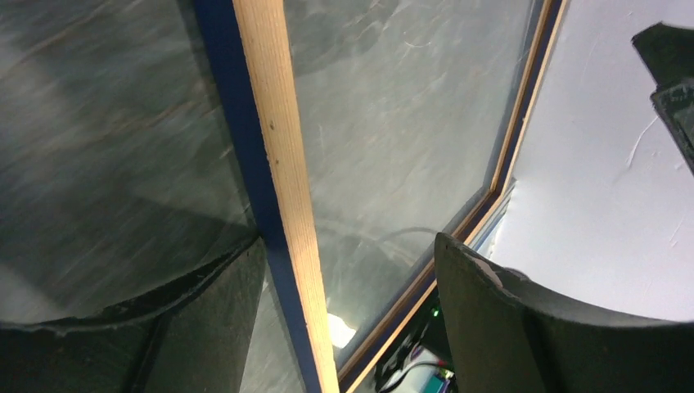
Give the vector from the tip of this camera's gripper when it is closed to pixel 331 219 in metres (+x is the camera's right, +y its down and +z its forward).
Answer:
(-0.010, -0.007, 0.039)

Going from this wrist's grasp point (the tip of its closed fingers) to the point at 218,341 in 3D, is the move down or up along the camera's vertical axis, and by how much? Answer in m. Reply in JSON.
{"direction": "down", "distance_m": 0.021}

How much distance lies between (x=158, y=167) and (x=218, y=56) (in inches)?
1.43

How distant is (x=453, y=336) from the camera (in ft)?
0.386

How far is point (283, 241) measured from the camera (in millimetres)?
146

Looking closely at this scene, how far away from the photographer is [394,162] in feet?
0.719

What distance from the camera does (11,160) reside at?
0.076 meters

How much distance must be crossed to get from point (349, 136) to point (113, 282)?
111 mm

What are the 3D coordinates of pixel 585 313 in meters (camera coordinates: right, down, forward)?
(0.046, 0.023, 0.068)

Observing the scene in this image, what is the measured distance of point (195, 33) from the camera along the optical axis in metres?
0.095

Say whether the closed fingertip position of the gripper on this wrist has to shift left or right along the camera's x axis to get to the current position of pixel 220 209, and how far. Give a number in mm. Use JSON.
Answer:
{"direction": "left", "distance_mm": 46}

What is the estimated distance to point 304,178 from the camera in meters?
0.140

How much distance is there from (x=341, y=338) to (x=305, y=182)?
0.166 m

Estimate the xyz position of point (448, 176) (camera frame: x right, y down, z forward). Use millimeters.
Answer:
(85, -19, 314)

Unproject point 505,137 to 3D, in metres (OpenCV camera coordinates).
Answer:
(0.183, -0.071, 0.422)

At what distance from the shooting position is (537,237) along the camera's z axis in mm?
642

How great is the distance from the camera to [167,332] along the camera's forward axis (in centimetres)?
6.9

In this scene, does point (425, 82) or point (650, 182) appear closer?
point (425, 82)

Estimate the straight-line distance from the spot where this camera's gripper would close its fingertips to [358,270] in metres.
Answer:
0.098

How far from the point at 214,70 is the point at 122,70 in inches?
0.96

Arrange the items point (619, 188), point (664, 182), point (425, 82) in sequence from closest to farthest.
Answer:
1. point (425, 82)
2. point (664, 182)
3. point (619, 188)

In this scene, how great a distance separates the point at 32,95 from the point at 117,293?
0.203ft

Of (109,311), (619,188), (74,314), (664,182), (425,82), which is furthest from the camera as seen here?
(619,188)

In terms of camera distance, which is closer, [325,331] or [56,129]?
[56,129]

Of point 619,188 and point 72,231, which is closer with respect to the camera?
point 72,231

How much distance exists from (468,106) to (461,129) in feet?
0.064

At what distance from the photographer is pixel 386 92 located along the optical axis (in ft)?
0.591
